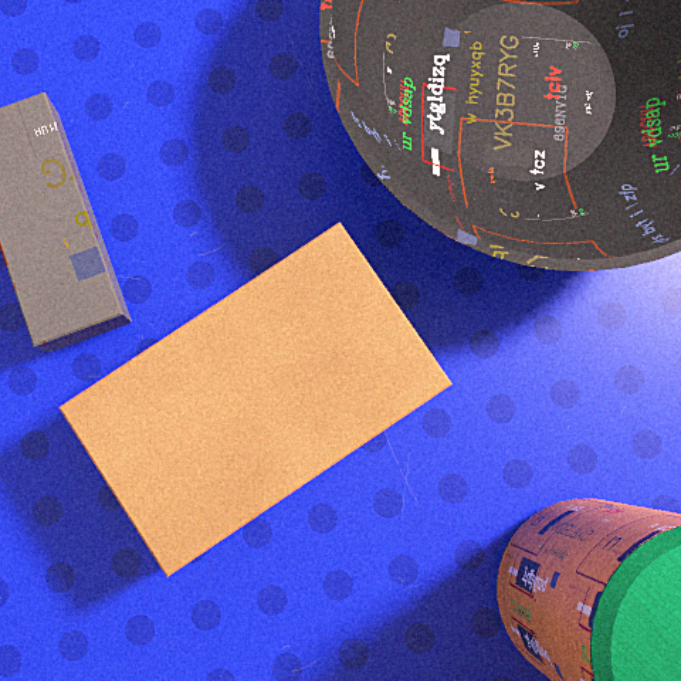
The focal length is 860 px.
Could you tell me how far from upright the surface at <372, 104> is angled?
Around 39 deg
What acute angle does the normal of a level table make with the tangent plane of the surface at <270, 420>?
Around 90 deg
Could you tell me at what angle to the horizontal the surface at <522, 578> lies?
Around 90 deg
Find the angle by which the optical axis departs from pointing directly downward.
Around 8 deg
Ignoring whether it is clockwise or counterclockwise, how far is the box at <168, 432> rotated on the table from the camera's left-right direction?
Around 34 deg
